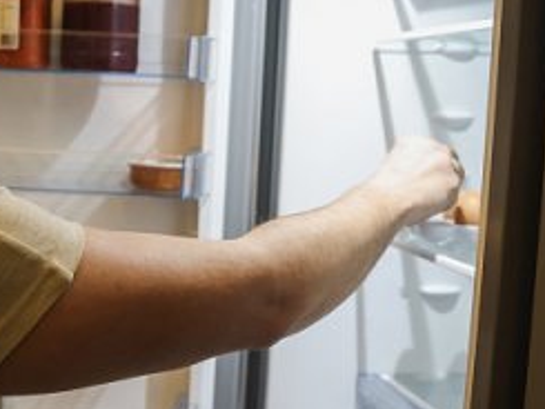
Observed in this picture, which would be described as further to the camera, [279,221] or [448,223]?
[448,223]

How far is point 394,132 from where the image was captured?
65.9 inches

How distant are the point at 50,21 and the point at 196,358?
80 centimetres

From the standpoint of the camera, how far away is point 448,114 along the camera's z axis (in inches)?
63.7

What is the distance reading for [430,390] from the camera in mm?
1666

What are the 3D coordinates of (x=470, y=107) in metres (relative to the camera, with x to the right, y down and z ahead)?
(0.30, -0.15, 1.61)

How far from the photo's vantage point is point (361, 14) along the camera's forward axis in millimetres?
1639

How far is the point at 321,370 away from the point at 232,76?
49 centimetres

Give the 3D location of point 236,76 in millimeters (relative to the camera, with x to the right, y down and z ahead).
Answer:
(-56, -198, 1598)

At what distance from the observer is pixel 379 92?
167 centimetres

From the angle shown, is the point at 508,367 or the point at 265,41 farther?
the point at 265,41

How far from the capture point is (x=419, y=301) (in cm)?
171

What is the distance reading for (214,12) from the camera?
1.56m

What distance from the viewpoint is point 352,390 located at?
170 centimetres

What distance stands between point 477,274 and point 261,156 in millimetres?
729

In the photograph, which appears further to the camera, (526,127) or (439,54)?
(439,54)

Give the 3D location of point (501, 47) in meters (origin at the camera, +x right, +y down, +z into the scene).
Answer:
(0.20, -0.14, 0.93)

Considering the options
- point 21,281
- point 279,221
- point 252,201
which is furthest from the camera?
point 252,201

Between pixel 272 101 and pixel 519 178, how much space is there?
2.55ft

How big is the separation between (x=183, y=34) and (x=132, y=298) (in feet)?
2.76

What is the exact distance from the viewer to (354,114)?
5.42 ft

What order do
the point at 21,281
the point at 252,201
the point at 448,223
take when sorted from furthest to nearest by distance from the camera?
the point at 252,201
the point at 448,223
the point at 21,281

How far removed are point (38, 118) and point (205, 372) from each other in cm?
49
